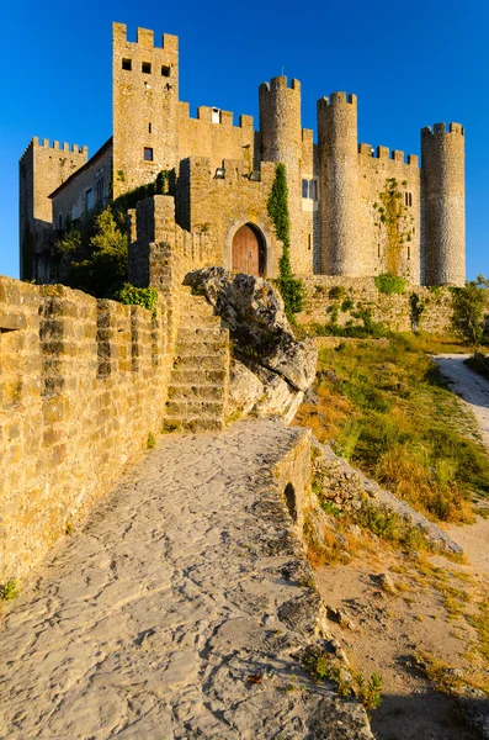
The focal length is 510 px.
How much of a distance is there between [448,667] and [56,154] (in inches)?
1867

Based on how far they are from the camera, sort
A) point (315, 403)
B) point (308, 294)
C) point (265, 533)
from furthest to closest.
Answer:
point (308, 294)
point (315, 403)
point (265, 533)

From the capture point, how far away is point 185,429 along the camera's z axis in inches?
349

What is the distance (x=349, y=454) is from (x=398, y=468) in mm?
1173

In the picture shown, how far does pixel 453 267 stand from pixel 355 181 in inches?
374

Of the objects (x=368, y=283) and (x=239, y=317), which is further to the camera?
(x=368, y=283)

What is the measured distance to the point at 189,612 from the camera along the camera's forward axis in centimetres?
350

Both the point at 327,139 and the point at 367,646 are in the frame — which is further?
the point at 327,139

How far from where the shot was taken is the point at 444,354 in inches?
963

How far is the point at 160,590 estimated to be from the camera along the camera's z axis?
12.5 ft

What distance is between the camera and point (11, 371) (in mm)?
3797

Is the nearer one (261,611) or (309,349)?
(261,611)

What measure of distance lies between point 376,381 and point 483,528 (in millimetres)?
8895

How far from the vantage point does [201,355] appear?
1004 cm

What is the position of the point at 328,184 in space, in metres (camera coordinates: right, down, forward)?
(4.94, -10.92, 30.12)

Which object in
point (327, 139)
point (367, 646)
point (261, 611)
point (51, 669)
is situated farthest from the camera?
point (327, 139)

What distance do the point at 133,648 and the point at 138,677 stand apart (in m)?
0.29

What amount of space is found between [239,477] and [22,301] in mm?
3470

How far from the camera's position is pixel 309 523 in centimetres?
835

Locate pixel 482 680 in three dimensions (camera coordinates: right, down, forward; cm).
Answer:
(249, 325, 536)

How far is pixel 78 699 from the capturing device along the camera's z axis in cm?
269

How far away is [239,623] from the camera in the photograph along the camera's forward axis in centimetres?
335

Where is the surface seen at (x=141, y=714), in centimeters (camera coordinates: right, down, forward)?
(-52, 175, 259)
